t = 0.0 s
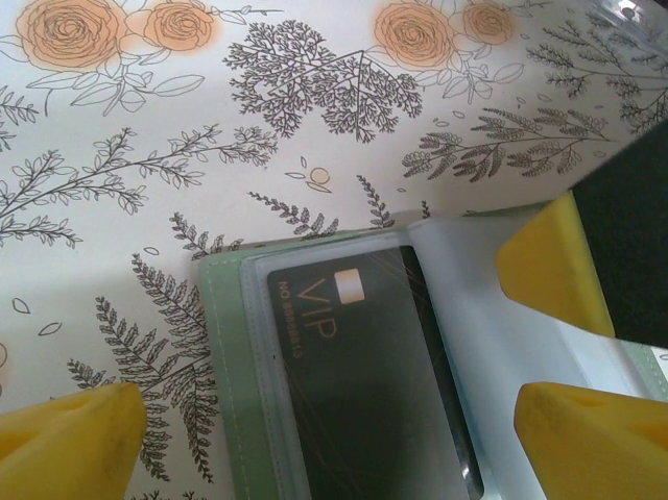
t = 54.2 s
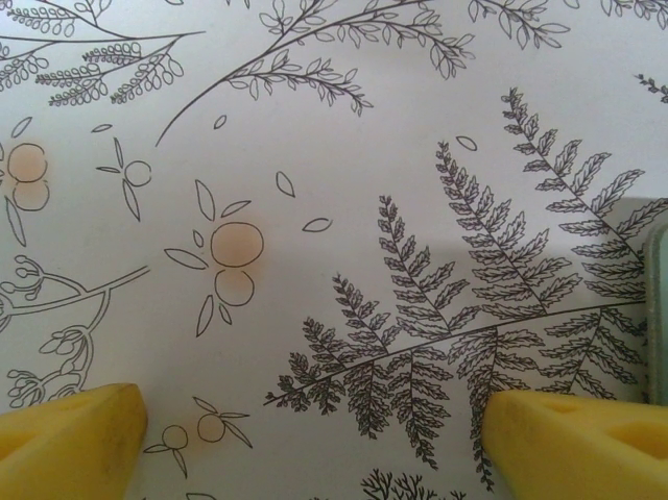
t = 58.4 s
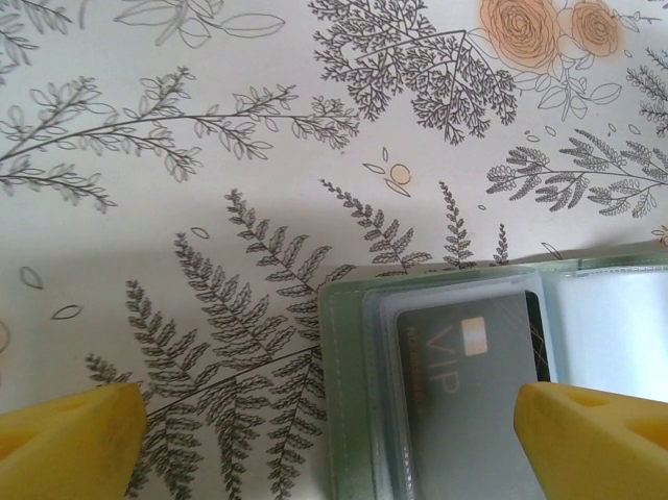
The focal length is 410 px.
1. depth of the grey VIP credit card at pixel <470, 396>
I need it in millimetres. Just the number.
119
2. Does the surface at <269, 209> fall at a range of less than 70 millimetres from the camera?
No
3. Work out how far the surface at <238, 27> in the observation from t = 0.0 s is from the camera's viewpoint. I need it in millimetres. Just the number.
177
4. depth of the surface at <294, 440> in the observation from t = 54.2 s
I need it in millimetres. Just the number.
93
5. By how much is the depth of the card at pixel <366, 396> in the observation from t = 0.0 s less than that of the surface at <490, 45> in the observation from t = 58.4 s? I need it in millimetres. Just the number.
30
